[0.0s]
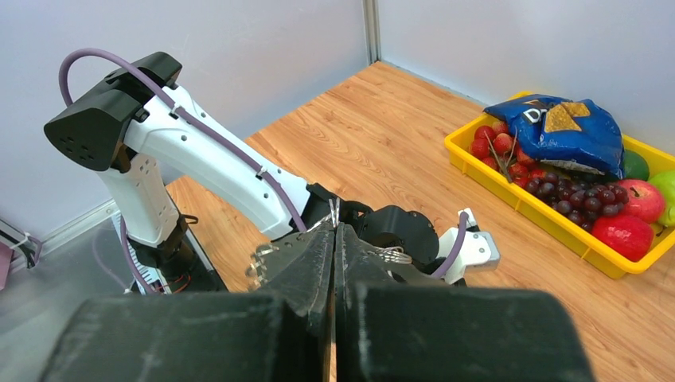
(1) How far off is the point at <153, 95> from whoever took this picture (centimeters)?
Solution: It's 32.2cm away.
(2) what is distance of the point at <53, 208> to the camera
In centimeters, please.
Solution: Looks like 74.2cm.
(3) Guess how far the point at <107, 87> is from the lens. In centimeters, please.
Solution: Roughly 33.1cm.
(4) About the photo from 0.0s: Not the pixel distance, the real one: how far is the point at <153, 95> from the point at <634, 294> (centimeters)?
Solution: Roughly 68.2cm.
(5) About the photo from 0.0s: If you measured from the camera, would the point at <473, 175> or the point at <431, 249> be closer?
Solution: The point at <431, 249>, I think.
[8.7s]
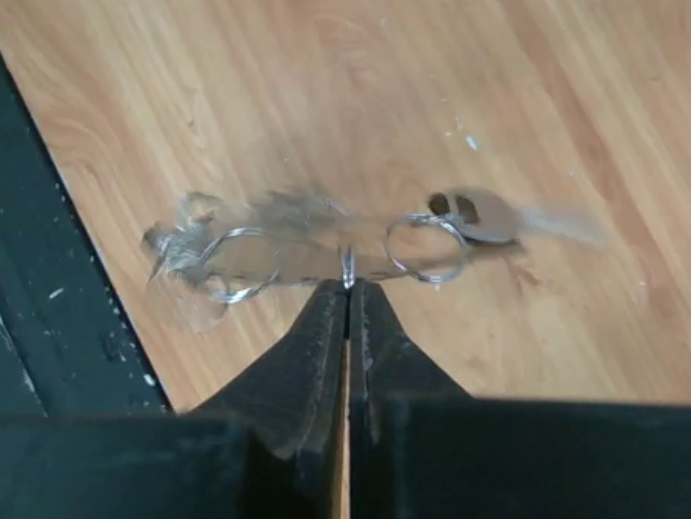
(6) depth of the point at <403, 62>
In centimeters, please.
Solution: That's 34.8cm.
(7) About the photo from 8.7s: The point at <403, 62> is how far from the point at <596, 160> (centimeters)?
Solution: Approximately 11.4cm.
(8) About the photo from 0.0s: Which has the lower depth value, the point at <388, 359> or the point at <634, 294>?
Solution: That's the point at <388, 359>.
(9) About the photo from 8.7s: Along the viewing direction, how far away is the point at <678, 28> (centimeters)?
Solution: Looks like 33.5cm.
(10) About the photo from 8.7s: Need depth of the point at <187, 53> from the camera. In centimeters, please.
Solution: The camera is 35.7cm from the point at <187, 53>.
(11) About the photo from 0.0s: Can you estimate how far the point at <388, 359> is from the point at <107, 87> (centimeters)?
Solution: I get 39.4cm.
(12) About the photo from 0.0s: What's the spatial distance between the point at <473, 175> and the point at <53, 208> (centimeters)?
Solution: It's about 89.5cm.
